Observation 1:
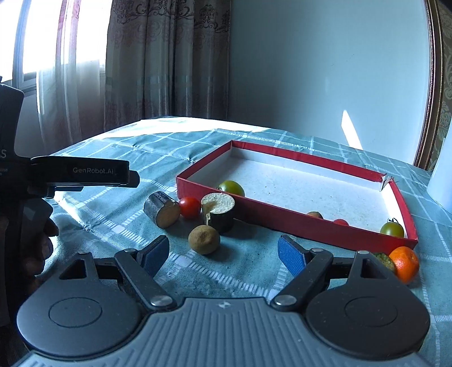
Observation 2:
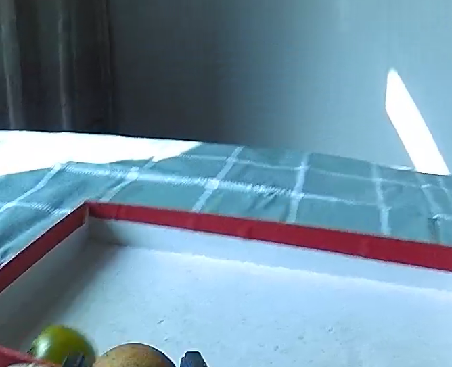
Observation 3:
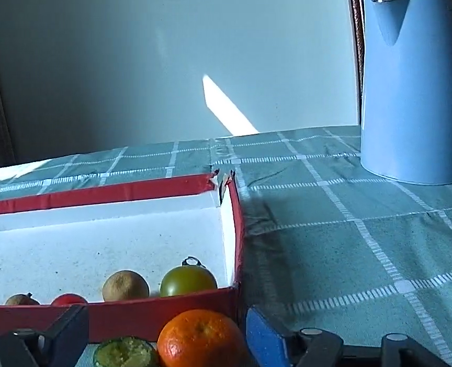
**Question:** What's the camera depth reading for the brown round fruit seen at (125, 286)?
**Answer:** 225 mm

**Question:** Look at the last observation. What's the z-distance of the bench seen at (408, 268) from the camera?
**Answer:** 254 mm

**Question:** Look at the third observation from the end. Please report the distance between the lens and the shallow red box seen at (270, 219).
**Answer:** 221 mm

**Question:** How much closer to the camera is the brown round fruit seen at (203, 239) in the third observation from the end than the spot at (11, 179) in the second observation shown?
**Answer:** 340 mm

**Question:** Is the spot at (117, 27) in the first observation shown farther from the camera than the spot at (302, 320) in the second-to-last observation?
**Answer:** yes

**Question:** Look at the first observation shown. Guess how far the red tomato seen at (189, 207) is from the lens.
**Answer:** 232 mm

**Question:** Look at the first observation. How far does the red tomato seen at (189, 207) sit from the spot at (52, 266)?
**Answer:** 165 mm

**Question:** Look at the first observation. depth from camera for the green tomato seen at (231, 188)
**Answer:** 249 mm

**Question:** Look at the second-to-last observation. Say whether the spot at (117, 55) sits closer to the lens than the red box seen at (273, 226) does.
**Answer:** no

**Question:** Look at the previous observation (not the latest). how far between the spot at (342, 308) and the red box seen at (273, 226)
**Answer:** 80 mm

